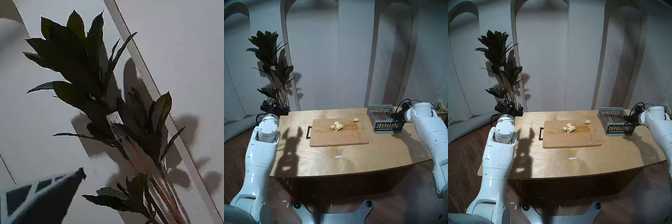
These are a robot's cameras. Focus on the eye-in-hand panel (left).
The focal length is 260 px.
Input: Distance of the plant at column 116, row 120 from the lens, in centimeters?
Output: It's 124.3 centimeters away.
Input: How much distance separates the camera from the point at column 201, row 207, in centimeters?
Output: Close to 133.8 centimeters.
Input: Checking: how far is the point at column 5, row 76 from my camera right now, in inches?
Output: It's about 73.9 inches away.
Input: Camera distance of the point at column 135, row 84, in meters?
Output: Depth: 1.344 meters.
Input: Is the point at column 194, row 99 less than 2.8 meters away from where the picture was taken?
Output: Yes
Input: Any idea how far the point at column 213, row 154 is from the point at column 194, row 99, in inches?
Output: About 14.0 inches apart.
